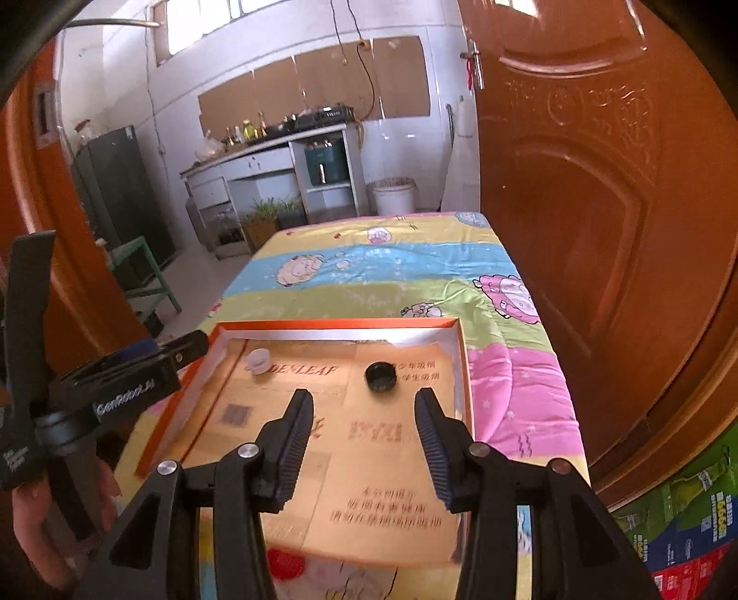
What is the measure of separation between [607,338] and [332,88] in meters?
2.10

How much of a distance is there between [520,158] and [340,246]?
1.801ft

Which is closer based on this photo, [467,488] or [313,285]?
[467,488]

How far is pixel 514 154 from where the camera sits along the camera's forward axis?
0.60 meters

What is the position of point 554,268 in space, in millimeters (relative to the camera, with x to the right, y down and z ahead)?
(470, -135, 588)

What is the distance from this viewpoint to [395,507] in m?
0.17

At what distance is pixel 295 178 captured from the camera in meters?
1.73

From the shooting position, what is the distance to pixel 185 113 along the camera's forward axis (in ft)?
5.09

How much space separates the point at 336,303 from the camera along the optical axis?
1.258 feet

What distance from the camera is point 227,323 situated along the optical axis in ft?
1.11

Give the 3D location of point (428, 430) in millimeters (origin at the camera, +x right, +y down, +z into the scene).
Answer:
(22, 39, 95)

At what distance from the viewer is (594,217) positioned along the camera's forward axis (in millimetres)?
394

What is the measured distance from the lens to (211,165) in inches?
55.78

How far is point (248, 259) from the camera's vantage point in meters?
1.84

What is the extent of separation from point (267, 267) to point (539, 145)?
0.68 metres

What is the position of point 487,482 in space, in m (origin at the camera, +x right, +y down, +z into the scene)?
(0.032, 0.042, 0.062)

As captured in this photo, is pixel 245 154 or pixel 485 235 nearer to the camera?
pixel 485 235

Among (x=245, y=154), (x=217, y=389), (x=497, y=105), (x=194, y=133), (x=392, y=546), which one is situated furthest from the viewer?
(x=194, y=133)

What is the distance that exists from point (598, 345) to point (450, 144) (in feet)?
5.83

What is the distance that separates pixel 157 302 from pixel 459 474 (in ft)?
5.87

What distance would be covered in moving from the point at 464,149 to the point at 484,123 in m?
0.57

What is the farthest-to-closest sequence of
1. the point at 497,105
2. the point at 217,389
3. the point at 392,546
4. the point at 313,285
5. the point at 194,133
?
the point at 194,133 > the point at 497,105 > the point at 313,285 > the point at 217,389 > the point at 392,546
